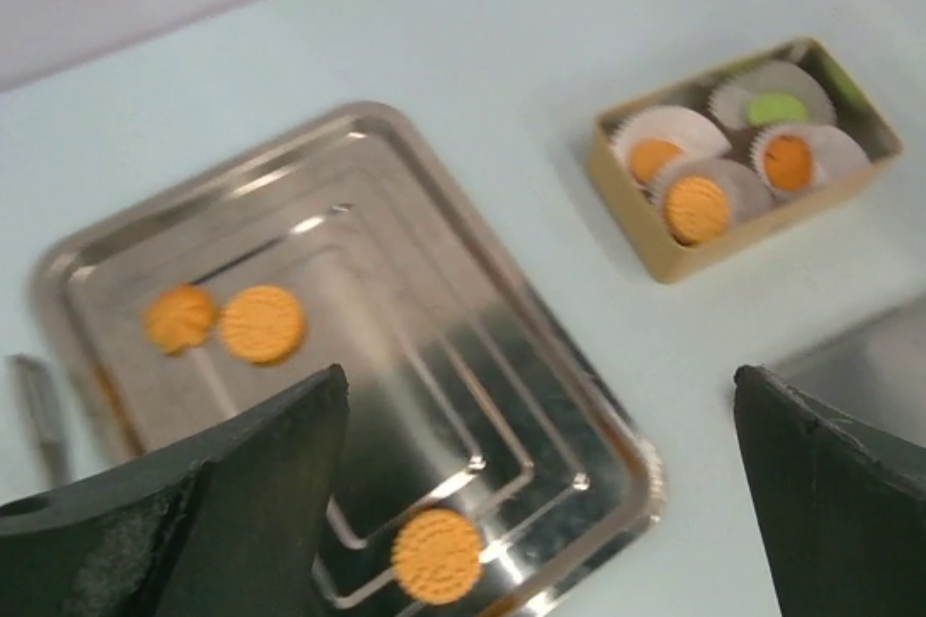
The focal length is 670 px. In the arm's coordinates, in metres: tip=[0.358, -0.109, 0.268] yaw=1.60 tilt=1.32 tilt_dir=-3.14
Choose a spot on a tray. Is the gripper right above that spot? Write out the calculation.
Tray: at (507, 354)
Where the gripper would land: (512, 524)
Error right in the picture ≈ -0.004 m
Error up in the picture ≈ 0.102 m
Picture right, in the arm's axes = (cos(yaw), sin(yaw)) = (cos(1.60), sin(1.60)) = (-0.029, 1.000)
Picture up, in the arm's axes = (-sin(yaw), cos(yaw)) = (-1.000, -0.029)
Move = error right * picture right + error up * picture up = -0.004 * (-0.029, 1.000) + 0.102 * (-1.000, -0.029) = (-0.102, -0.007) m
Target = tip + move = (0.358, -0.109) + (-0.102, -0.007) = (0.256, -0.116) m
Distance to move = sqrt((-0.102)^2 + (-0.007)^2) = 0.102 m
Lined up (within 0.02 m)? 0.102 >= 0.02, so no
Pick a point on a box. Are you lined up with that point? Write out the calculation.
Box: at (779, 225)
Where the gripper would land: (512, 524)
Error right in the picture ≈ 0.181 m
Error up in the picture ≈ 0.194 m
Picture right, in the arm's axes = (cos(yaw), sin(yaw)) = (cos(1.60), sin(1.60)) = (-0.029, 1.000)
Picture up, in the arm's axes = (-sin(yaw), cos(yaw)) = (-1.000, -0.029)
Move = error right * picture right + error up * picture up = 0.181 * (-0.029, 1.000) + 0.194 * (-1.000, -0.029) = (-0.199, 0.175) m
Target = tip + move = (0.358, -0.109) + (-0.199, 0.175) = (0.159, 0.066) m
Distance to move = sqrt((-0.199)^2 + 0.175^2) = 0.265 m
Lined up (within 0.02 m)? 0.265 >= 0.02, so no
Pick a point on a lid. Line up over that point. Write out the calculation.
Lid: at (923, 378)
Where the gripper would land: (512, 524)
Error right in the picture ≈ 0.274 m
Error up in the picture ≈ 0.093 m
Picture right, in the arm's axes = (cos(yaw), sin(yaw)) = (cos(1.60), sin(1.60)) = (-0.029, 1.000)
Picture up, in the arm's axes = (-sin(yaw), cos(yaw)) = (-1.000, -0.029)
Move = error right * picture right + error up * picture up = 0.274 * (-0.029, 1.000) + 0.093 * (-1.000, -0.029) = (-0.101, 0.271) m
Target = tip + move = (0.358, -0.109) + (-0.101, 0.271) = (0.257, 0.162) m
Distance to move = sqrt((-0.101)^2 + 0.271^2) = 0.289 m
Already lined up (within 0.02 m)? 0.289 >= 0.02, so no
